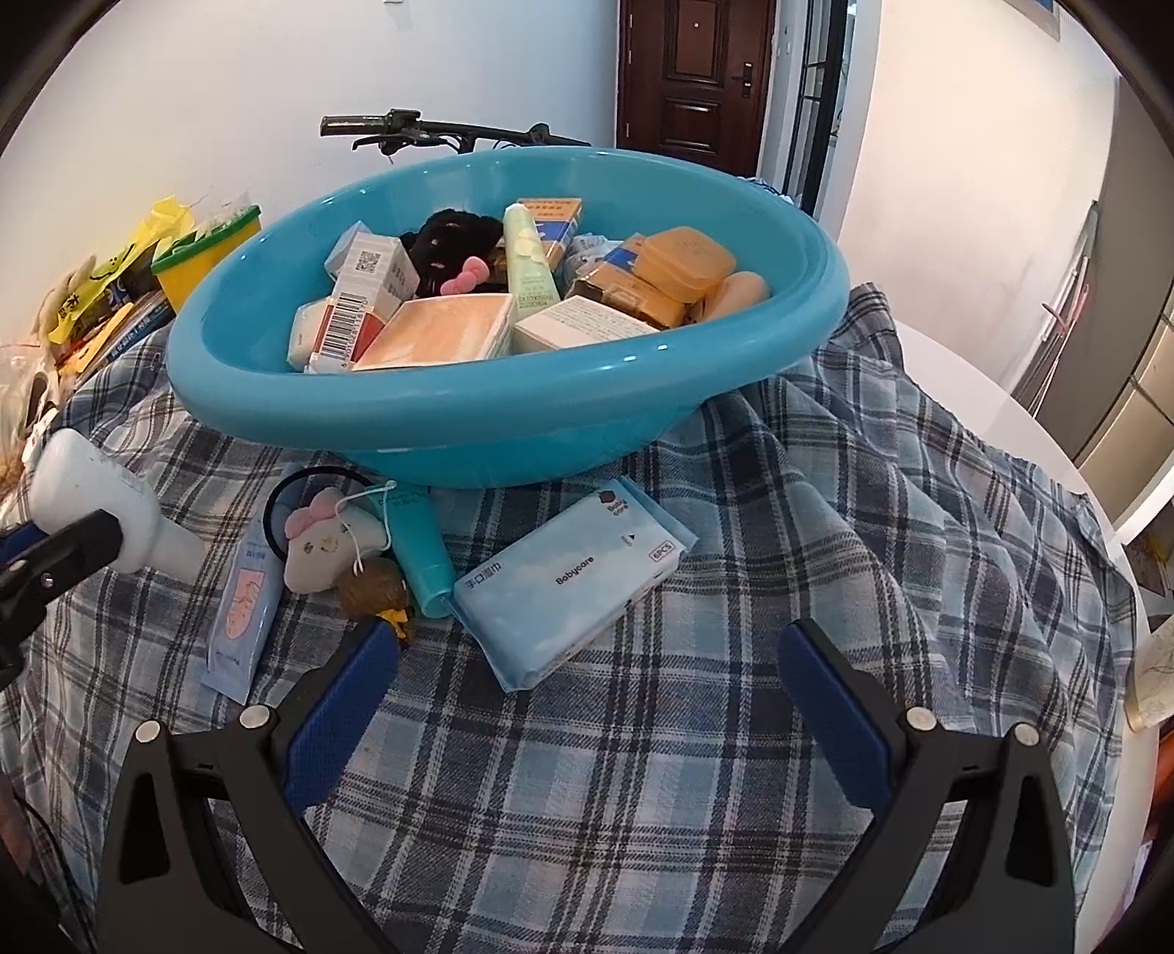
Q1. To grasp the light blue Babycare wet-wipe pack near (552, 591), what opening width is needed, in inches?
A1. It measures about 1.6in.

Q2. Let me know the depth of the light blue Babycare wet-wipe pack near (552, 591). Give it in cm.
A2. 14.5cm from the camera.

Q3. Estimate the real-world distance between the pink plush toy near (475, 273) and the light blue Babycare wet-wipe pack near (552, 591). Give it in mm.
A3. Straight line: 204mm.

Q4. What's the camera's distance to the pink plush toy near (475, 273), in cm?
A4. 25.0cm.

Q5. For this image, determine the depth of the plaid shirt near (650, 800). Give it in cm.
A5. About 12.0cm from the camera.

